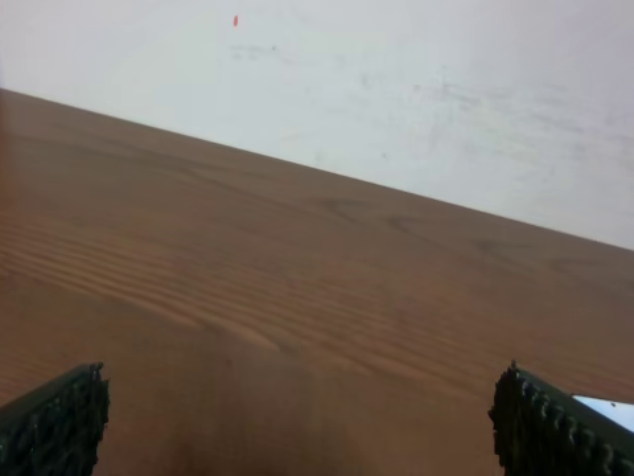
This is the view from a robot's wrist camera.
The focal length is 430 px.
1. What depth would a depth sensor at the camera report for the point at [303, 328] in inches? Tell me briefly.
That's 13.6 inches.
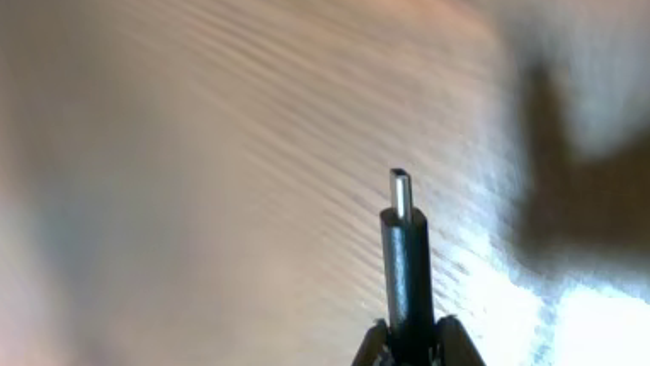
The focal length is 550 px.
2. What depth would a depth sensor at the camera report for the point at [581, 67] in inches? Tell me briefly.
That's 3.4 inches.
